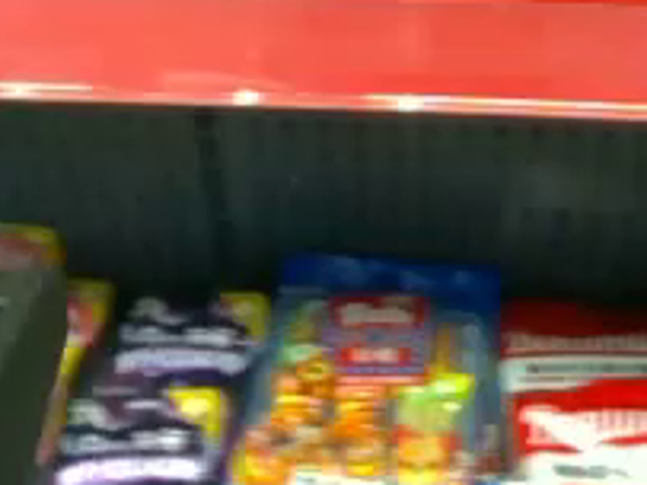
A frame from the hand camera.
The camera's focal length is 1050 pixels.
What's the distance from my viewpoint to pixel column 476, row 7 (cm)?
33.4

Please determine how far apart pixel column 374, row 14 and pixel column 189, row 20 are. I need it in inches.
2.3

